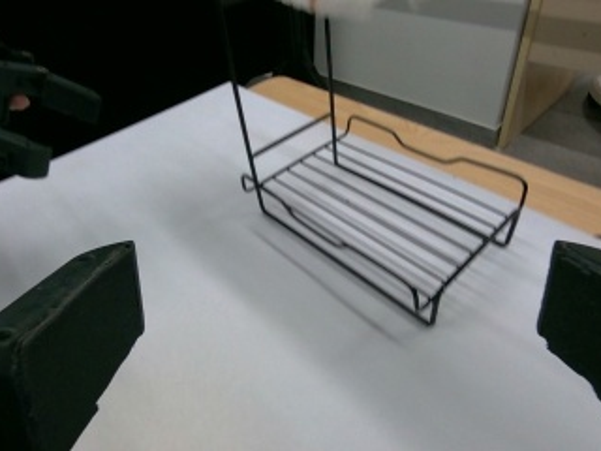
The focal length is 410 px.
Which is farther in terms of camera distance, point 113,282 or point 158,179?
point 158,179

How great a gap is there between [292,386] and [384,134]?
1.169 feet

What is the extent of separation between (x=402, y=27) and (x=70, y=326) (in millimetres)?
1639

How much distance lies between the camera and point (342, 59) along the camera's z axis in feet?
5.75

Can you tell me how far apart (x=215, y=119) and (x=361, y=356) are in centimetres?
40.5

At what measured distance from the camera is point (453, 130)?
5.052 feet

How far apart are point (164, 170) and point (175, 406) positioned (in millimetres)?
297

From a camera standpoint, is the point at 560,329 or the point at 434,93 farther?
the point at 434,93

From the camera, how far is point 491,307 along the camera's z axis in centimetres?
30.3

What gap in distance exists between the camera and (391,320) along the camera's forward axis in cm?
30.4

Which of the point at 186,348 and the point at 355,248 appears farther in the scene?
the point at 355,248

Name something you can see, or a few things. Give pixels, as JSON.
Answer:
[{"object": "black wire rack", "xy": [384, 220]}]

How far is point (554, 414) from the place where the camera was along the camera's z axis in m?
0.24

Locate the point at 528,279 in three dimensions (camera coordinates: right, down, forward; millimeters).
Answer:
(179, 42, 318)

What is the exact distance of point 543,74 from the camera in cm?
140.0

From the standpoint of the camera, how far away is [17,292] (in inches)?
14.23

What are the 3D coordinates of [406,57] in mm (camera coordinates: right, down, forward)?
(398, -630, 1521)

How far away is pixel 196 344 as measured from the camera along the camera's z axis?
305 millimetres
